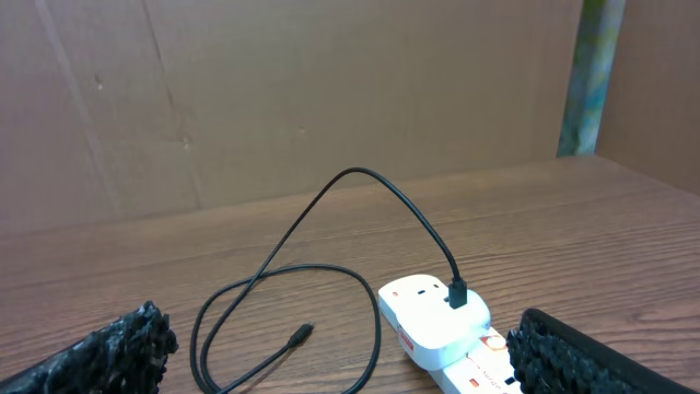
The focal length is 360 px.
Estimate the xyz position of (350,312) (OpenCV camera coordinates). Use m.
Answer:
(0.004, 0.118, 0.357)

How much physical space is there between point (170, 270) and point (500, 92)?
585mm

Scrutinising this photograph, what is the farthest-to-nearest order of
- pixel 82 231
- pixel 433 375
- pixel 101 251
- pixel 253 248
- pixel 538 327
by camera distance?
pixel 82 231, pixel 101 251, pixel 253 248, pixel 433 375, pixel 538 327

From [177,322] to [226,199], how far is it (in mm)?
285

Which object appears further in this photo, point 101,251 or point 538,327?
point 101,251

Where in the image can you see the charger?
(352,171)

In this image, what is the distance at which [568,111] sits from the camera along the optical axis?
64.6 centimetres

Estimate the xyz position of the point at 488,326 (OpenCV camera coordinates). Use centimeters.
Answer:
(10.7, 10.0, 26.8)

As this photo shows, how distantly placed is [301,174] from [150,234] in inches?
10.13

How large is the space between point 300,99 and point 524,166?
1.379 ft

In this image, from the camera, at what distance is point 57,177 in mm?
576

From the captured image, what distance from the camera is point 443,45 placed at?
568mm

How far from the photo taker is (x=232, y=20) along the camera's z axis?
0.52m

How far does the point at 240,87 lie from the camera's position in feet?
1.83

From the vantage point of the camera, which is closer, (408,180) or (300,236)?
(300,236)

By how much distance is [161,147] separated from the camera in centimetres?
57.8

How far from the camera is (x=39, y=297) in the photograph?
1.420 feet

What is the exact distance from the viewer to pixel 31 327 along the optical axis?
384mm
